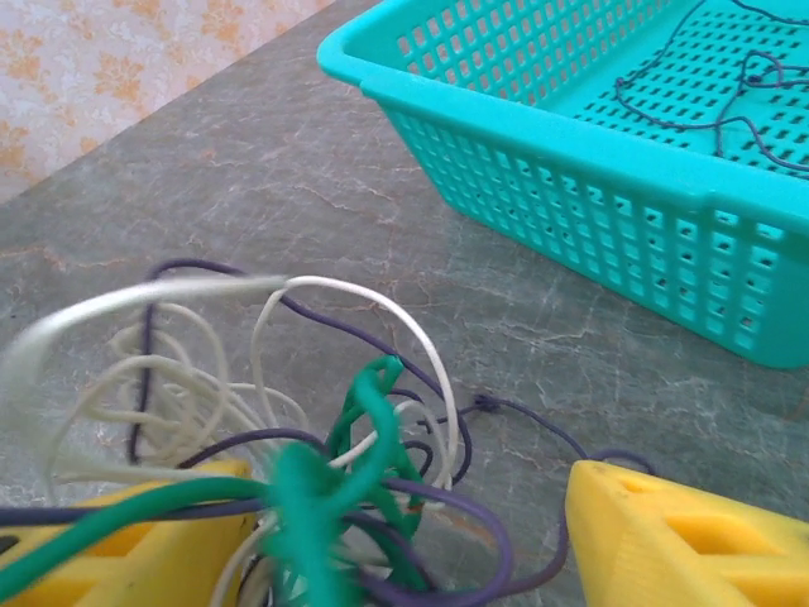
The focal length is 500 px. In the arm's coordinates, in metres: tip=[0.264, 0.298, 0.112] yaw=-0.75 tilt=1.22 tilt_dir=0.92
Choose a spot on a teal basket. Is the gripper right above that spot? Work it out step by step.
Teal basket: pixel (498, 62)
Spot straight below the gripper: (489, 600)
Error right in the image ~ 0.045 m
Error up in the image ~ 0.262 m
Image right, in the arm's axes = (cos(yaw), sin(yaw)) = (cos(-0.75), sin(-0.75)) = (0.732, -0.682)
Image up, in the arm's axes = (-sin(yaw), cos(yaw)) = (0.682, 0.732)
Move = error right * image right + error up * image up = 0.045 * (0.732, -0.682) + 0.262 * (0.682, 0.732) = (0.212, 0.161) m
New position = tip + move = (0.264, 0.298) + (0.212, 0.161) = (0.476, 0.459) m
Length of the move = sqrt(0.212**2 + 0.161**2) = 0.266 m
Lined up (within 0.02 m)? 0.266 >= 0.02, so no
